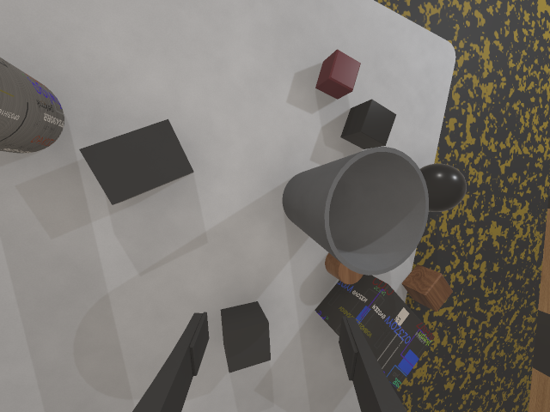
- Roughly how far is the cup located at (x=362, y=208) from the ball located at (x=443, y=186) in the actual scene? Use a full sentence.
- The straight-line distance between the cup located at (x=362, y=208) and the ball located at (x=443, y=186) is 0.099 metres.
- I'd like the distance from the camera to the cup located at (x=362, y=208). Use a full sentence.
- The cup located at (x=362, y=208) appears at a camera distance of 0.216 metres.
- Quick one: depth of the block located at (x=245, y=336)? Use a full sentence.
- From the viewpoint of this photo, the block located at (x=245, y=336) is 0.202 metres away.
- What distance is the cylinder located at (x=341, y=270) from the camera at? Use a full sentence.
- The range from the camera to the cylinder located at (x=341, y=270) is 0.239 metres.
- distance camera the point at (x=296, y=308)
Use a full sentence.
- The estimated depth of the point at (x=296, y=308) from the camera is 0.258 metres.
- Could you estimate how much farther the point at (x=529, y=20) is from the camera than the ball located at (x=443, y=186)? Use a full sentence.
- In this image, the point at (x=529, y=20) is behind the ball located at (x=443, y=186) by roughly 0.090 metres.
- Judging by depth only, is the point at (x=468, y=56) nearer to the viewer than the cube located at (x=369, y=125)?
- No
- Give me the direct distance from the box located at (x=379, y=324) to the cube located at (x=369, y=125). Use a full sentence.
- The distance separating the box located at (x=379, y=324) and the cube located at (x=369, y=125) is roughly 0.186 metres.
